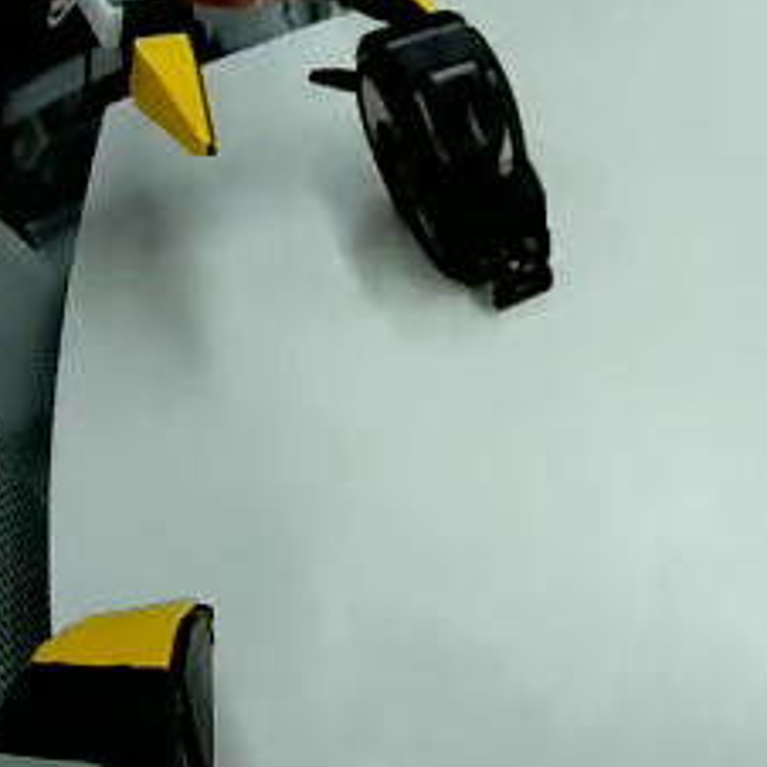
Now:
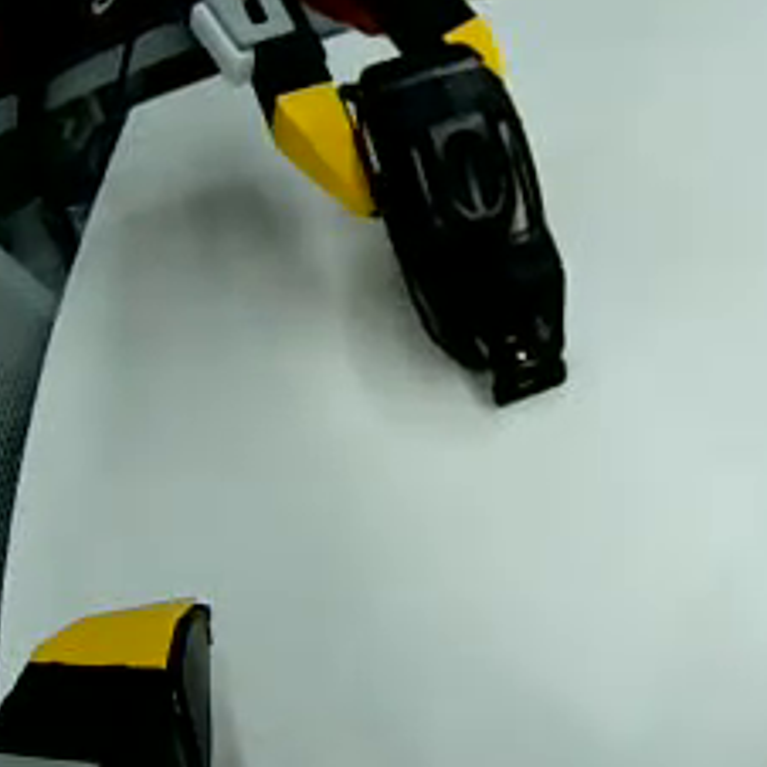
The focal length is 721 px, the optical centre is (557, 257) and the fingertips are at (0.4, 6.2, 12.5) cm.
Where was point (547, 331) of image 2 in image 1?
[535, 244]
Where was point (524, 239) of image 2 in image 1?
[510, 169]
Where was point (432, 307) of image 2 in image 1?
[434, 229]
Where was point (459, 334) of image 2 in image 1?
[460, 252]
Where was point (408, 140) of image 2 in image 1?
[411, 86]
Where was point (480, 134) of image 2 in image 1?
[473, 78]
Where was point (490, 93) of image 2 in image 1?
[477, 47]
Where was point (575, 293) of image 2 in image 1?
[553, 215]
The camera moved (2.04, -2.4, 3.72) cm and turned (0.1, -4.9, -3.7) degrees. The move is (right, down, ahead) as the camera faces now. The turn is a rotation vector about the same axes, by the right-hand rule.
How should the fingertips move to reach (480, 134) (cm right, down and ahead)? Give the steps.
Match in image 1: (473, 78)
Lens distortion: small
Without the rotation = (473, 78) rotated by (-0.1, 4.9, 3.7) degrees = (547, 77)
Parallax in x = 547 - 480 = 67 px
Pixels from centre = 547 - 557 = -10 px
Depth = (focal length * move right - pixels from centre * move ahead) / parallax = (721 * 2.04 - (-10) * 3.72) / 67 = (1470.84 - (-37.2)) / 67 = 1508.04 / 67 = 22.5 cm
Right of the camera = (x - centre x) * depth / focal length = (480 - 557) * 22.5 / 721 = -2.4 cm
Down from the camera = (y - centre y) * depth / focal length = (134 - 257) * 22.5 / 721 = -3.8 cm
From the fingertips = (right, down, depth) - fingertips = (-2.4, -3.8, 22.5) - (0.4, 6.2, 12.5) = (-2.8, -10.0, 10.0) cm
If I closed now, would that point be between the fingertips? no
